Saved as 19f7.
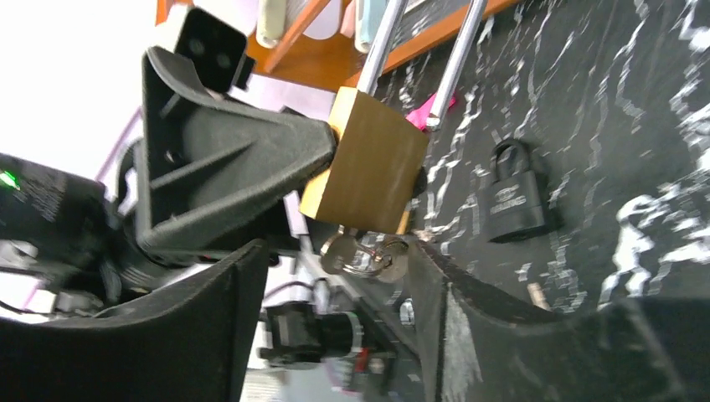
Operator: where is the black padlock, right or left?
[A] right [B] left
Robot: A
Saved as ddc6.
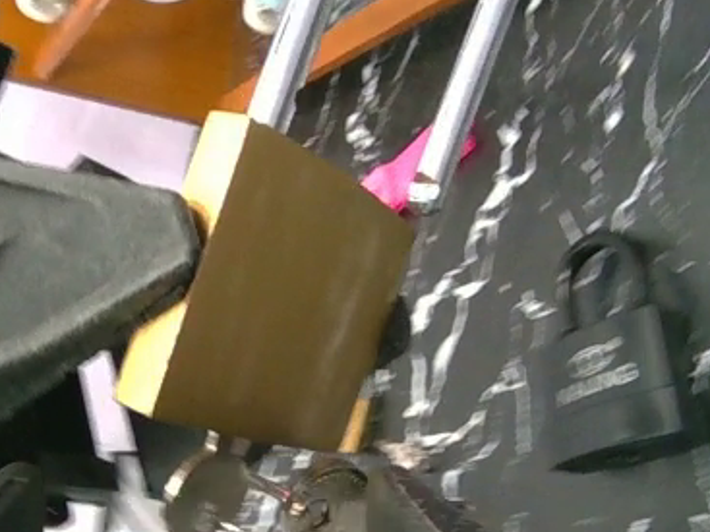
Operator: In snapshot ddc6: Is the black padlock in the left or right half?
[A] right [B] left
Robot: A
